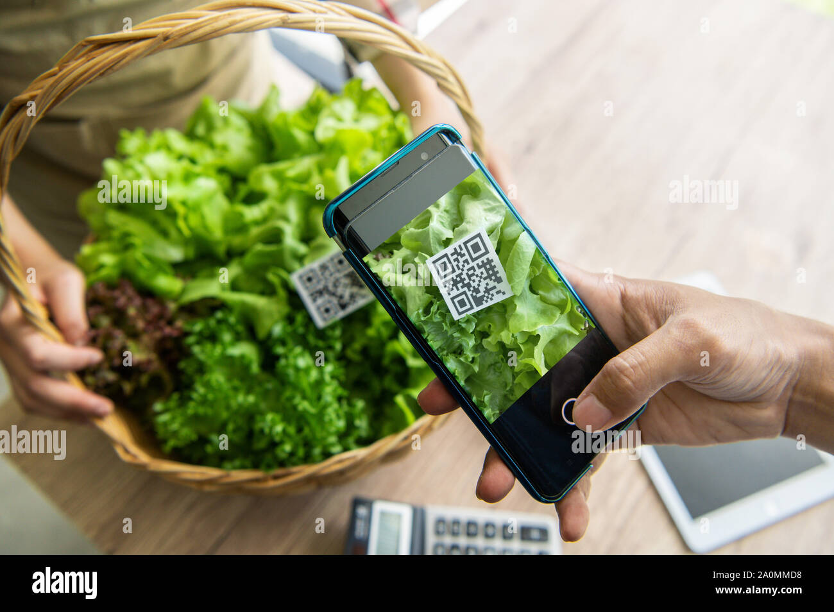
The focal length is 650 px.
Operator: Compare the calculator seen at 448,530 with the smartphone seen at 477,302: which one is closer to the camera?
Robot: smartphone
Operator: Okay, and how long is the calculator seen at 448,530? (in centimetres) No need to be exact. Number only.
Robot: 13
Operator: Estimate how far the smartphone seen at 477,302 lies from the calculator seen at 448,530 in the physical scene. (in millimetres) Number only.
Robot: 179
